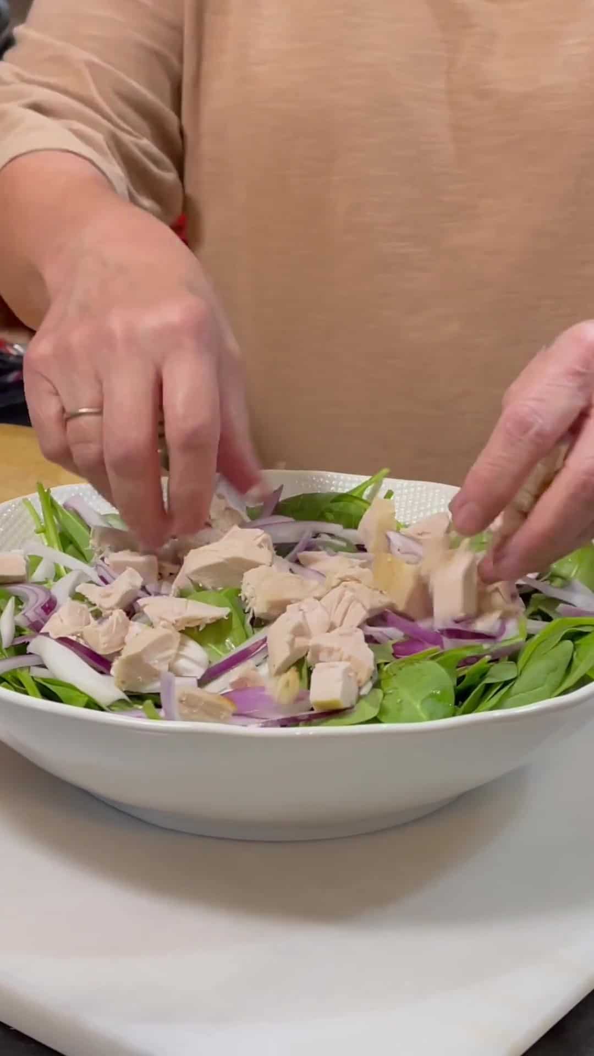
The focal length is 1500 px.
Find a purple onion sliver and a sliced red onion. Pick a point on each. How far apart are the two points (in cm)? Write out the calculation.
Purple onion sliver: pixel (236, 659), depth ≈ 66.8 cm
Sliced red onion: pixel (76, 672), depth ≈ 65.0 cm
Offset across the image ≈ 6.8 cm
Depth offset = 66.8 − 65.0 = 1.8 cm
Distance = √(offset across the image² + depth offset²) = √(6.8² + 1.8²) = 7.0 cm
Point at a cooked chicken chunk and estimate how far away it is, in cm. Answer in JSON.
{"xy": [181, 611], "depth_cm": 68.3}
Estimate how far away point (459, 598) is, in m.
0.684
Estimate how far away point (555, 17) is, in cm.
92.4
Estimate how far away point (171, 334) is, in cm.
71.1
